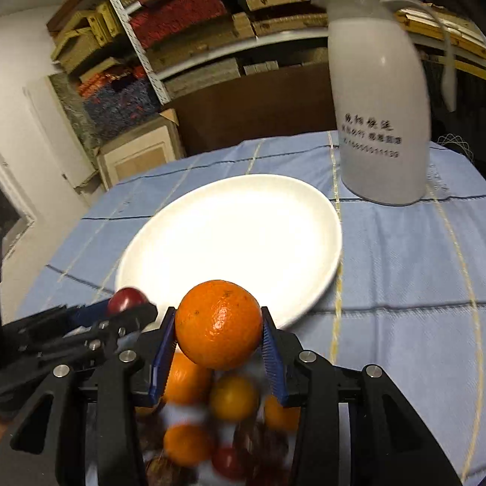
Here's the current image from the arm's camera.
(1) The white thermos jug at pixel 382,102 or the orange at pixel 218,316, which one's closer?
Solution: The orange.
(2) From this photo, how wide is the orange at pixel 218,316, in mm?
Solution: Just about 42mm.
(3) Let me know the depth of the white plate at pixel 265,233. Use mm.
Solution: Roughly 269mm.
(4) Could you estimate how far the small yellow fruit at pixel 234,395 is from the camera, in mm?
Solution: It's roughly 132mm from the lens.
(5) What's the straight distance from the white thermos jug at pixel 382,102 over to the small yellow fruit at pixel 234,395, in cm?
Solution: Just about 30.2cm.
